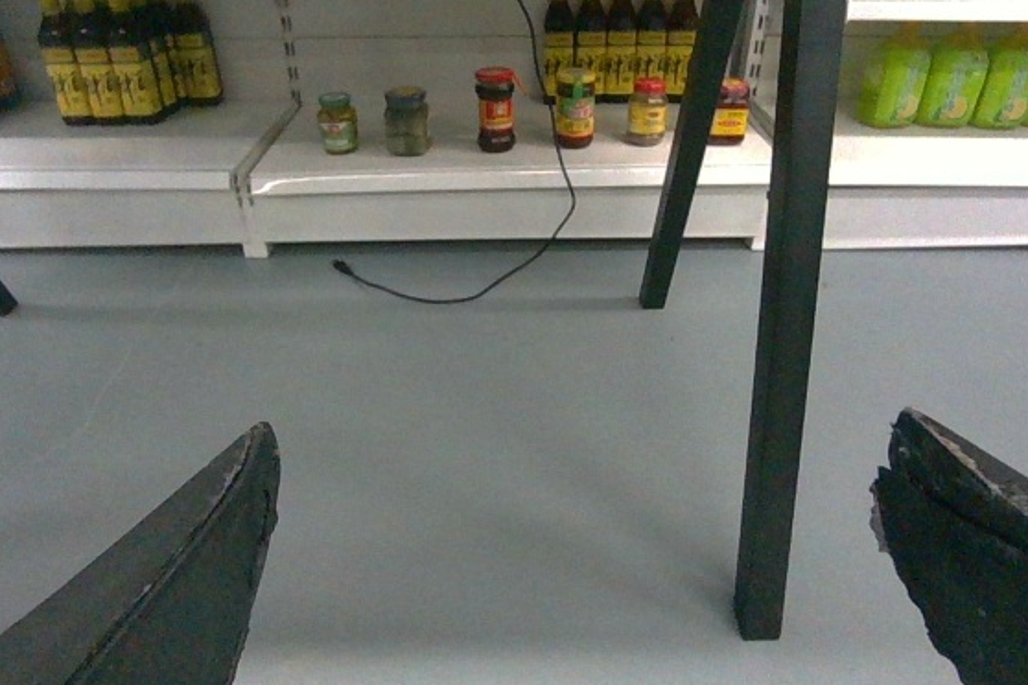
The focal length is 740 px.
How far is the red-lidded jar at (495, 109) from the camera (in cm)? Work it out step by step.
True span ≈ 14.4 cm
Edges: (495, 67), (495, 151)
Span in pixels = 151 - 67 = 84 px
Depth = focal length * true span / span in pixels = 740 * 14.4 / 84 = 126.9 cm
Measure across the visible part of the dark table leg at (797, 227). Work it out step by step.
True span ≈ 4.4 cm
Edges: (769, 225), (822, 230)
Span in pixels = sqrt((822 - 769)^2 + (230 - 225)^2) = 53 px
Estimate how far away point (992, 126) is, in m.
1.417
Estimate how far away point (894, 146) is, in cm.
133.9
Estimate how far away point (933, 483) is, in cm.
8.8
